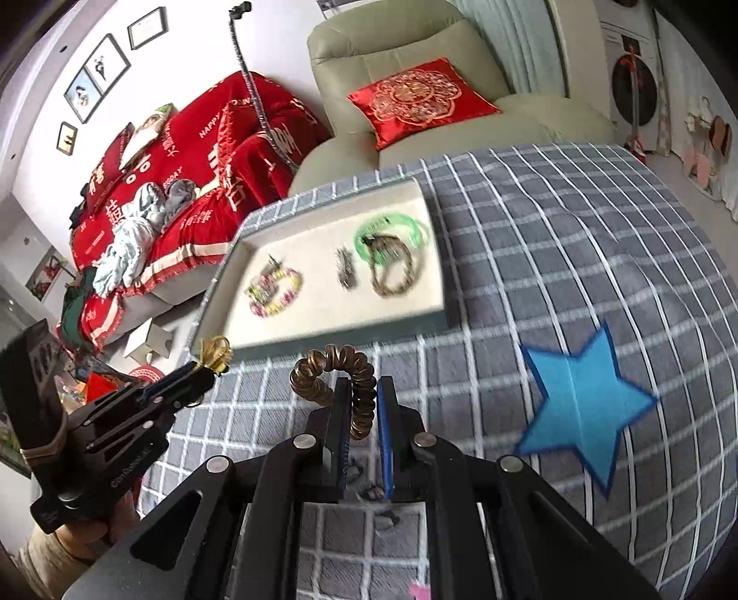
### Report the depth value at the surface at (x=257, y=313). Report lengths in m.
0.323 m

### In terms of distance from the camera, does the surface at (x=523, y=417) exceed the surface at (x=564, y=164)?
no

### Find the distance between the surface at (x=530, y=435) and the camera. Report lengths in m.
0.157 m

### Which one is more in the foreground, the surface at (x=399, y=197) or the surface at (x=502, y=268)?
the surface at (x=502, y=268)

### the depth at the surface at (x=263, y=337)? Report lengths in m.
0.305 m

### How far apart, point to point, are the surface at (x=502, y=268) and the surface at (x=523, y=417)? Report lengths in m.
0.139 m

